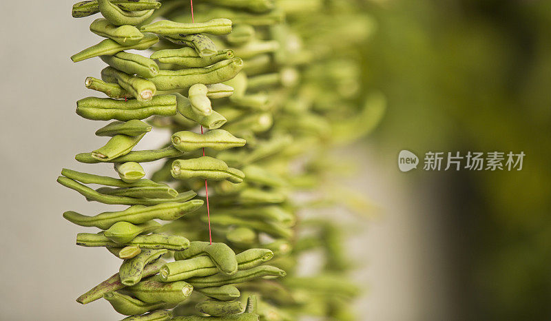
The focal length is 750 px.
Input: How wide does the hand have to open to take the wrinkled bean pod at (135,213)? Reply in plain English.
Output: I'd estimate 10 mm.
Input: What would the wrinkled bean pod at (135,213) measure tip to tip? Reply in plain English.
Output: close to 75 mm
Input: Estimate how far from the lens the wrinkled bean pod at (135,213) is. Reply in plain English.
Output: Depth: 414 mm.
